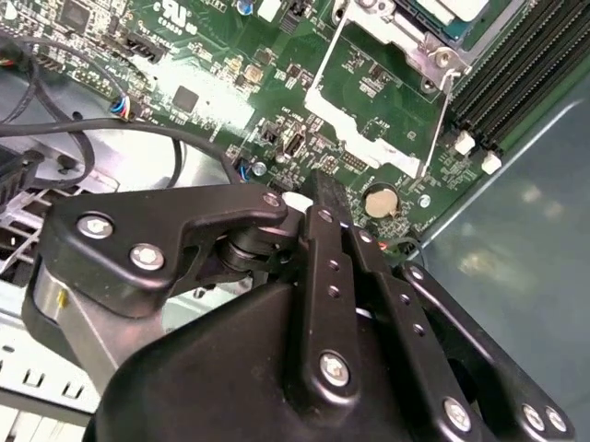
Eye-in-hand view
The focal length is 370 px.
Operator: camera to the point at (107, 125) distance pls
Robot: Around 181 mm.
Operator: Measure the point at (369, 95) to the point at (529, 416), straight line.
Robot: Around 152 mm.
Operator: I want to know how far the point at (183, 128) is from the point at (548, 114).
Robot: Around 193 mm.
Operator: How far does the point at (183, 128) lie from the point of view of this shot?
Robot: Around 196 mm.
Operator: What's nearer the camera in this picture, the point at (529, 416) or the point at (362, 165)?
Robot: The point at (529, 416).
Operator: Please tell me the depth of the point at (548, 114) as seen from the camera.
Robot: Around 190 mm.
Operator: The point at (360, 164) is how far from the camera?
Robot: Around 208 mm.
Operator: What's the distance to the point at (369, 95) from the camera position?
Robot: Around 186 mm.
